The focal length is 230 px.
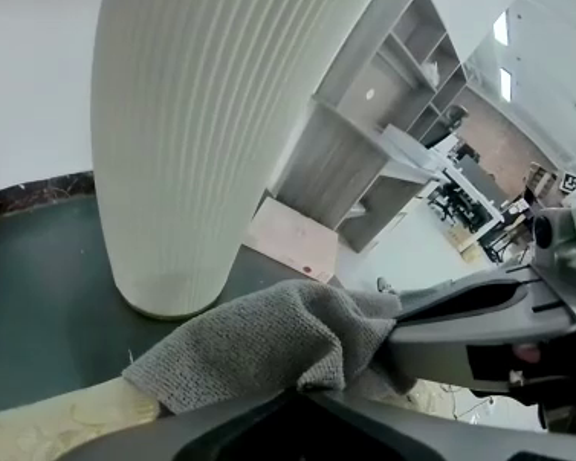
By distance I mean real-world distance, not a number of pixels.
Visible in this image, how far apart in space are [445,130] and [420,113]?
3.860ft

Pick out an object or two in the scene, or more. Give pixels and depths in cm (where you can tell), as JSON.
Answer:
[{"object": "seat", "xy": [11, 444]}, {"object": "cloth", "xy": [257, 344], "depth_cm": 10.3}]

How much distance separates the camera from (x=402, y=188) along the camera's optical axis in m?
1.290

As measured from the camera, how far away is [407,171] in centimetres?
88.2

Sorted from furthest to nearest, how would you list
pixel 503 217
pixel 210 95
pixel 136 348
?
pixel 503 217, pixel 136 348, pixel 210 95

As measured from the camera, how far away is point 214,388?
0.308ft

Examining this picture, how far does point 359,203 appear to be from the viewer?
4.733 feet

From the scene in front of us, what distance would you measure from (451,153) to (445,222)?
1.164m

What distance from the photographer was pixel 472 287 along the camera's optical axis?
0.112 metres

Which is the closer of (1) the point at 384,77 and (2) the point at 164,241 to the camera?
(2) the point at 164,241

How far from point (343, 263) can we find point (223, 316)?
136.9cm

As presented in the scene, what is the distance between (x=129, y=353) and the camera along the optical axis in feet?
1.276

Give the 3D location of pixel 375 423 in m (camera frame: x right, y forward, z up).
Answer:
(0.028, 0.055, -0.062)

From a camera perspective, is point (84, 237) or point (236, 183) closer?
point (236, 183)

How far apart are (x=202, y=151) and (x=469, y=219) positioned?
4598mm

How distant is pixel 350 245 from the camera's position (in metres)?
1.595

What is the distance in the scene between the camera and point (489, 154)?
13.167ft

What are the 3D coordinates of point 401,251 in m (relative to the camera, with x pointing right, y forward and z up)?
(1.008, 1.926, -0.160)
